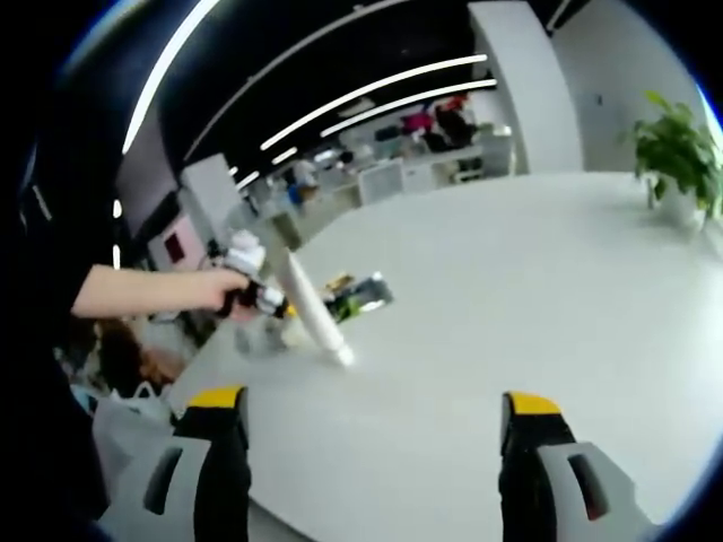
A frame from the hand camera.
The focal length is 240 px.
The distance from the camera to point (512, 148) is 5 feet.
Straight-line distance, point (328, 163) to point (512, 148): 14 feet.
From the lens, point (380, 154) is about 16 feet away.
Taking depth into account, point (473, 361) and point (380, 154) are 18 feet apart.
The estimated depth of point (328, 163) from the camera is 16 feet.
